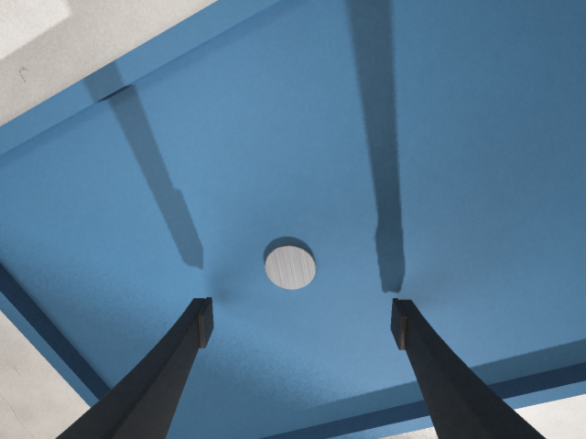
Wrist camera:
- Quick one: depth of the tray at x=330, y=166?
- Roughly 5.3in.
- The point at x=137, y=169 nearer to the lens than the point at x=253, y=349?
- Yes.
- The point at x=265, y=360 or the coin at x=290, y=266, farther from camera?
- The point at x=265, y=360.
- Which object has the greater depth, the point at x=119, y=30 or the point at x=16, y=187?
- The point at x=16, y=187.
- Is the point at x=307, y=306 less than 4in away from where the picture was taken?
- No.
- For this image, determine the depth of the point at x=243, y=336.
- Roughly 6.7in.
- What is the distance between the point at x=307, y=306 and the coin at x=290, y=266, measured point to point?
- Roughly 0.9in.
